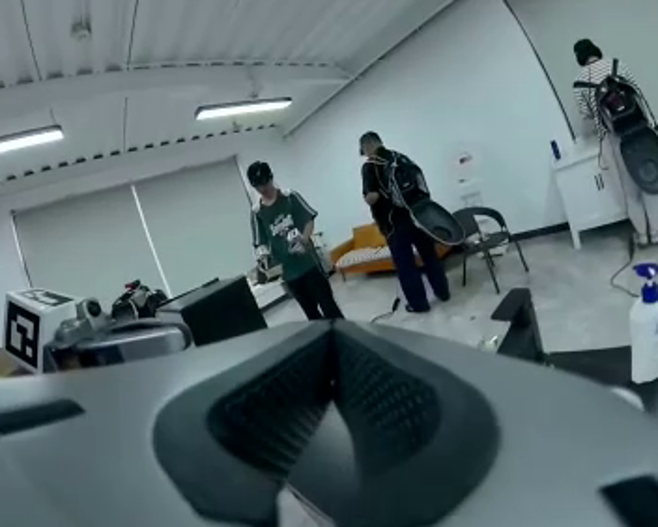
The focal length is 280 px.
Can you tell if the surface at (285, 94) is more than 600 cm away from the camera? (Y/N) N
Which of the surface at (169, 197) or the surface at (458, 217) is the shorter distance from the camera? the surface at (458, 217)
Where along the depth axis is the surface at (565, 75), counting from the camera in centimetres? 171 cm
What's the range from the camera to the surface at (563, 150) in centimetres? 200 cm
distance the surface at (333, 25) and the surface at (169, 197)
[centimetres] 323 cm
